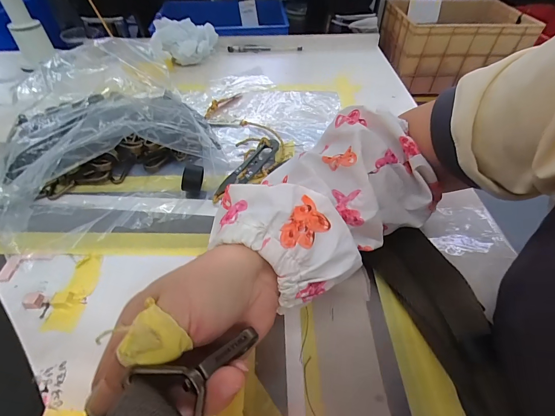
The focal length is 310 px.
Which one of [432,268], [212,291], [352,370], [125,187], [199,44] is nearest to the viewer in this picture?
[212,291]

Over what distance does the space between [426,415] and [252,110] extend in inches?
16.00

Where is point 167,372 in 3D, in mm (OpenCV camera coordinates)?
(-49, 72, 137)

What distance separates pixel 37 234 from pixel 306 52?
0.56 meters

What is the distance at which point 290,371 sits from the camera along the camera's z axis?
211 millimetres

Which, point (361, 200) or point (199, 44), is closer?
point (361, 200)

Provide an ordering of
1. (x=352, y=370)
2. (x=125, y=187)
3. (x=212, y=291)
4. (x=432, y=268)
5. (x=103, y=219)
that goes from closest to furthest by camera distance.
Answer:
1. (x=212, y=291)
2. (x=352, y=370)
3. (x=432, y=268)
4. (x=103, y=219)
5. (x=125, y=187)

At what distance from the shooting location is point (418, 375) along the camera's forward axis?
0.689 ft

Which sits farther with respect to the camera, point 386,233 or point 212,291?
point 386,233

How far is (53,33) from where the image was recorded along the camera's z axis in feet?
7.24

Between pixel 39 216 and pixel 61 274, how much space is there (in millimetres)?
82

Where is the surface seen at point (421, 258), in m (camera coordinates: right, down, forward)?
(0.118, 0.042, 0.255)

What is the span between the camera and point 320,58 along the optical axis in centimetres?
64.7

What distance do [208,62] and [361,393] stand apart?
0.62 metres

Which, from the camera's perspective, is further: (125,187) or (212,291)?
(125,187)

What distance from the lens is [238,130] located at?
0.41 m

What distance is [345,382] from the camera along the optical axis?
207 mm

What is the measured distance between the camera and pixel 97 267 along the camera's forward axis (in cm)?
26.6

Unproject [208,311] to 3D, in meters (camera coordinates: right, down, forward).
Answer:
(-0.033, 0.050, 0.149)

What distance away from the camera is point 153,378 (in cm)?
13.4

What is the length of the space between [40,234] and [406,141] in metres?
0.33

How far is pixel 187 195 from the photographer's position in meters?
0.33

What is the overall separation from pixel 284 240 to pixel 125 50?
0.43 m
